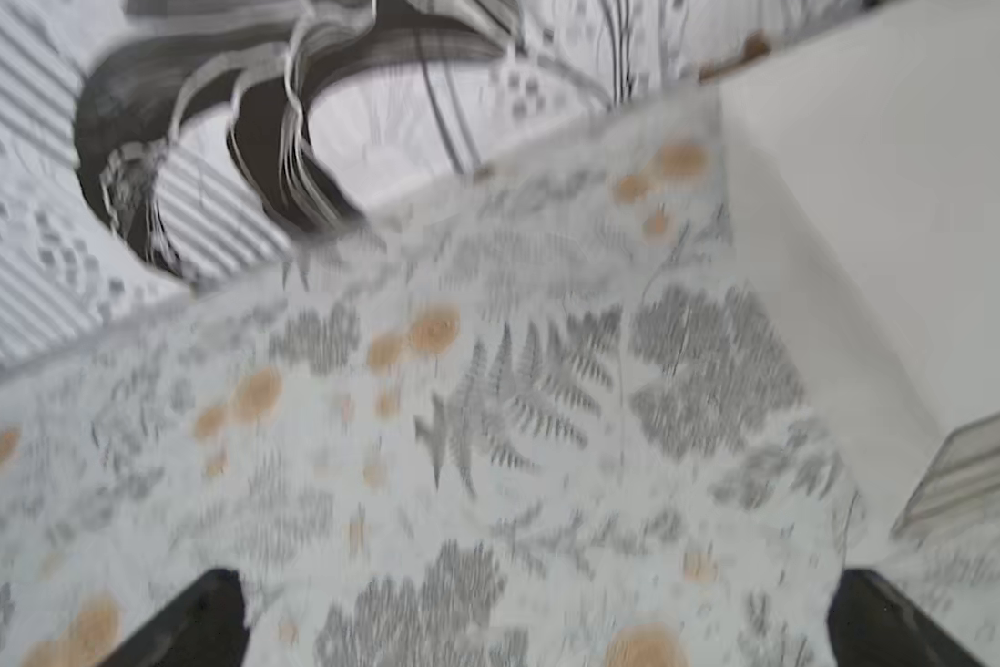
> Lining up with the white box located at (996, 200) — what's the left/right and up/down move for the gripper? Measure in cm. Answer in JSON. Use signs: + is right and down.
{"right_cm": 16.1, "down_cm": -0.6}
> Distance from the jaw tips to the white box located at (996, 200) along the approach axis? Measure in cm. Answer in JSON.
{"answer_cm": 14.1}
